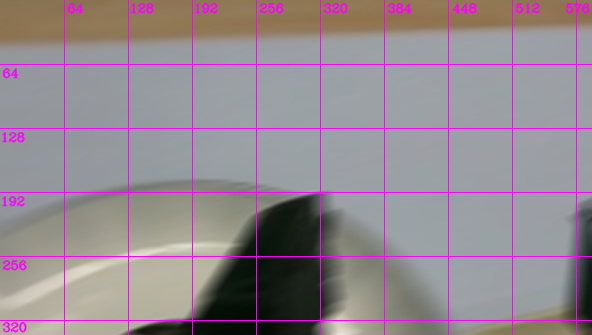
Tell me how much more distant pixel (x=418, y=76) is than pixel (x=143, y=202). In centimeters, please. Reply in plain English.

Relative to pixel (x=143, y=202), pixel (x=418, y=76) is further back by 12 cm.

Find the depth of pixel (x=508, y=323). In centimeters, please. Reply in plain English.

Pixel (x=508, y=323) is at a depth of 22 cm.

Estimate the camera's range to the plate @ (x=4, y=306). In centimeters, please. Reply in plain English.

The distance between the camera and the plate @ (x=4, y=306) comes out to 22 cm.

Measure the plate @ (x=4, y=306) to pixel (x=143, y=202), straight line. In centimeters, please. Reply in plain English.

Straight-line distance, the plate @ (x=4, y=306) to pixel (x=143, y=202): 6 cm.

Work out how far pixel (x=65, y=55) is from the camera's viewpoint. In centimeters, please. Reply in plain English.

The range from the camera to pixel (x=65, y=55) is 36 cm.

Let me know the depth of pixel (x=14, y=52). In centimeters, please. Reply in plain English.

Pixel (x=14, y=52) lies at roughly 36 cm from the camera.

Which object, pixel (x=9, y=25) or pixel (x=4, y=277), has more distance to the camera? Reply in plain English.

Depth comparison of pixel (x=9, y=25) and pixel (x=4, y=277): the farther is pixel (x=9, y=25).

